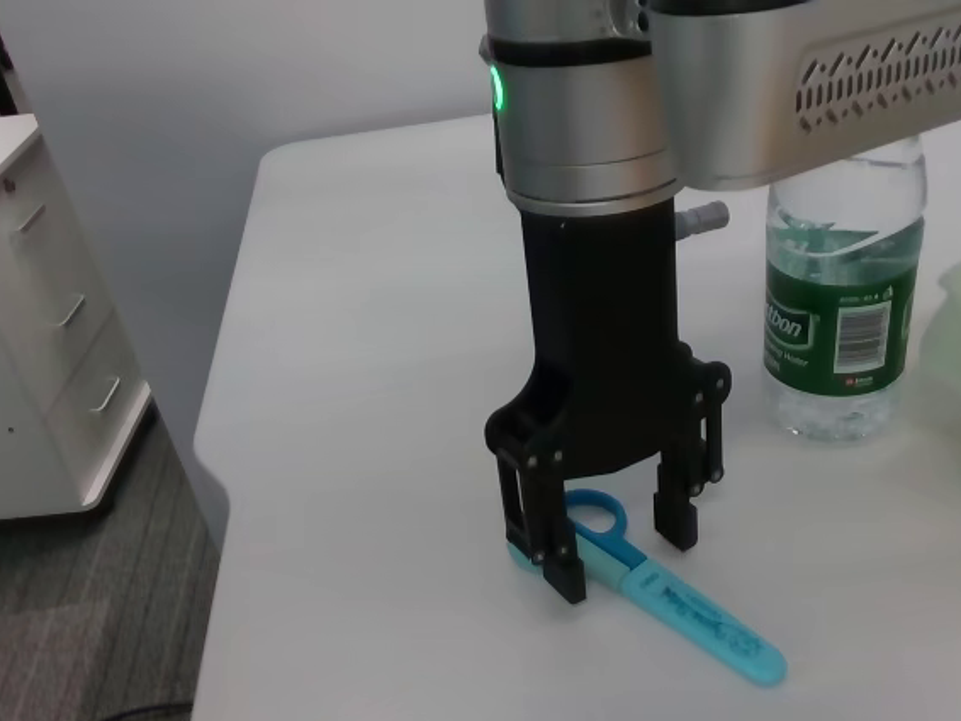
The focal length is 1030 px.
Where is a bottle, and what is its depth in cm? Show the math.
Position in the image: (842, 297)
Edges: (766, 284), (914, 288)
Size in pixels = sqrt((914 - 766)**2 + (288 - 284)**2) = 148 px
Actual size ~ 5.7 cm
Distance from the camera = focal length * actual size / size in pixels = 1030 * 5.7 / 148 = 39.7 cm
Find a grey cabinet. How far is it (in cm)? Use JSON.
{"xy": [46, 340], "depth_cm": 155.8}
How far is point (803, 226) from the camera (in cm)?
39.9
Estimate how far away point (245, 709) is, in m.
0.368
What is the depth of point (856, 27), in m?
0.249
